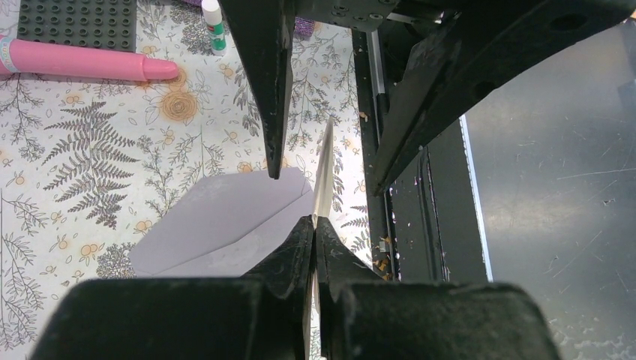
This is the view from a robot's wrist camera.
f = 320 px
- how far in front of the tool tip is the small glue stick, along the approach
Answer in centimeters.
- about 30 cm
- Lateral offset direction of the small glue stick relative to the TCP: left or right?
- left
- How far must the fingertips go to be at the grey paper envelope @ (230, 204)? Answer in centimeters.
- about 26 cm
